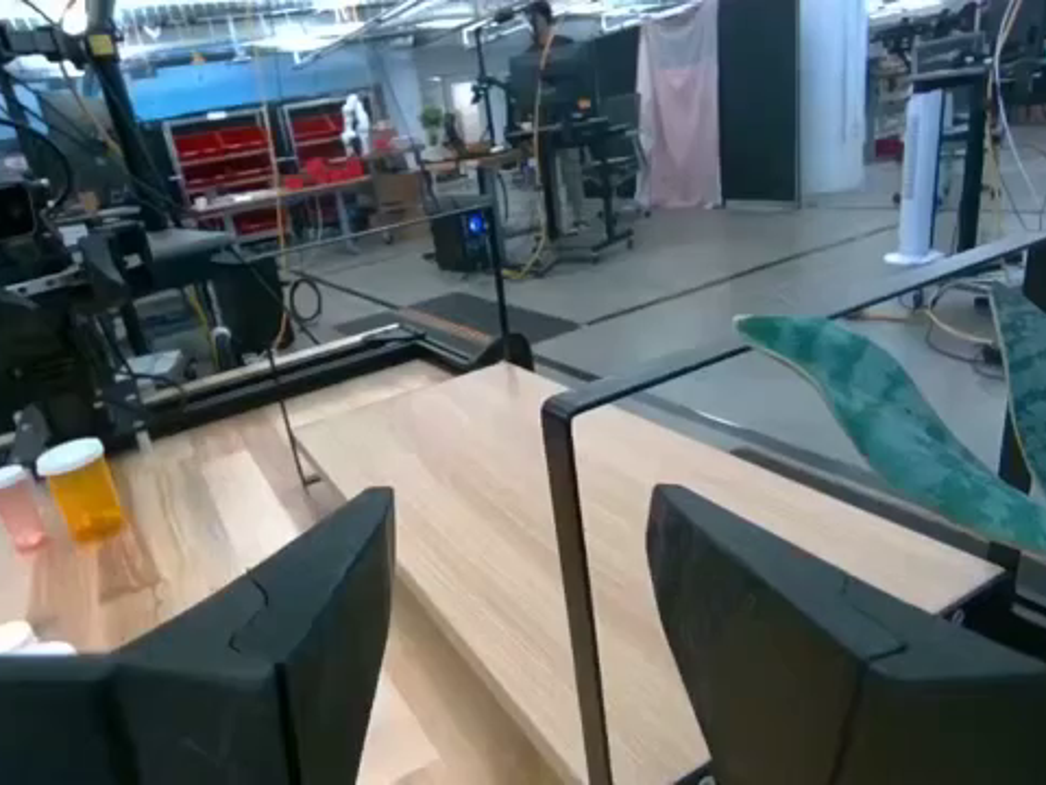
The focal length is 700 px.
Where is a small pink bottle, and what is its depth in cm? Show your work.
Pixel: (7, 480)
Edge pixels: (1, 467), (39, 543)
Apparent size = sqrt((39 - 1)^2 + (543 - 467)^2) = 85 px
Real size ≈ 6.0 cm
Distance from the camera = focal length * real size / apparent size = 700 * 6.0 / 85 = 49.4 cm
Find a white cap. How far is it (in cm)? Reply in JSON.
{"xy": [75, 454], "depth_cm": 47.7}
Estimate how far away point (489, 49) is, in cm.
322.7
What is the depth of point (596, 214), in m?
3.191
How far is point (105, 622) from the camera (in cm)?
39.2
